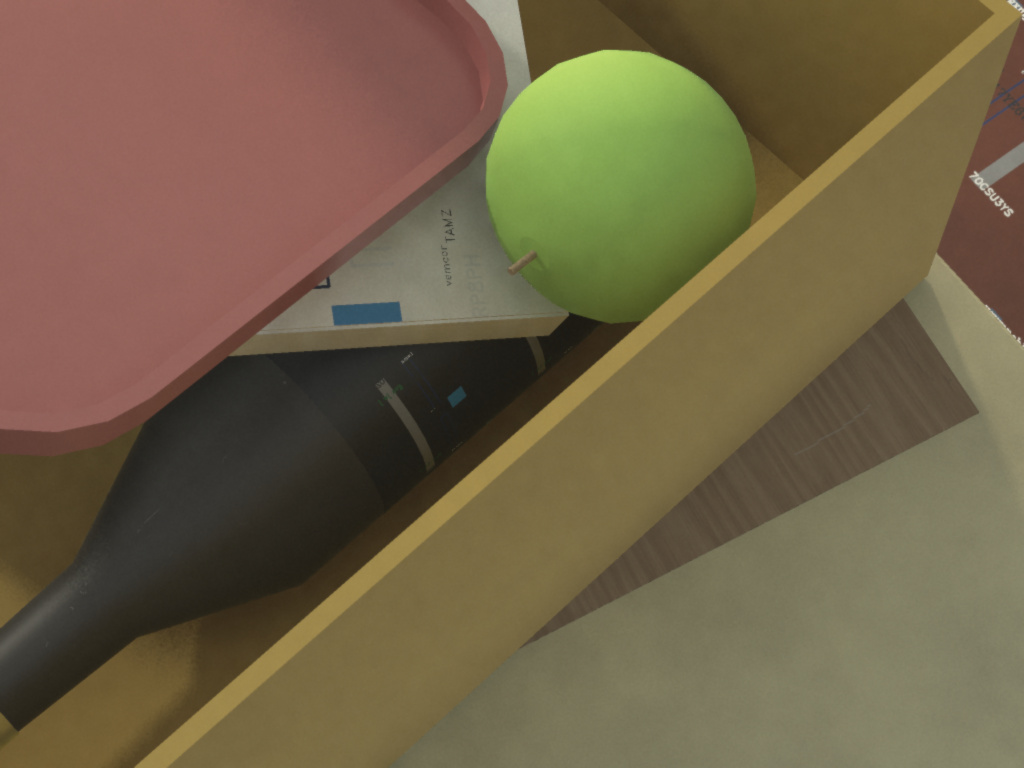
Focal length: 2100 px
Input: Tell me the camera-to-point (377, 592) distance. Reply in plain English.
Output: The distance from the camera to point (377, 592) is 55.0 cm.
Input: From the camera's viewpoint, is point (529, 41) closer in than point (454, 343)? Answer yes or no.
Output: no
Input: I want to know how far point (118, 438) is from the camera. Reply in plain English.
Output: From where the picture was taken, point (118, 438) is about 74.2 cm away.
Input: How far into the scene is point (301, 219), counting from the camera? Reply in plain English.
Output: Point (301, 219) appears at a camera distance of 61.5 cm.
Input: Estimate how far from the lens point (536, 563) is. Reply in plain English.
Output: The range from the camera to point (536, 563) is 64.9 cm.
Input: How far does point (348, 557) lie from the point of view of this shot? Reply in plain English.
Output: The camera sees point (348, 557) at a depth of 72.3 cm.
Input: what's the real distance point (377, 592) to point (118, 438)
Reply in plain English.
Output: The Euclidean distance from point (377, 592) to point (118, 438) measures 22.1 cm.
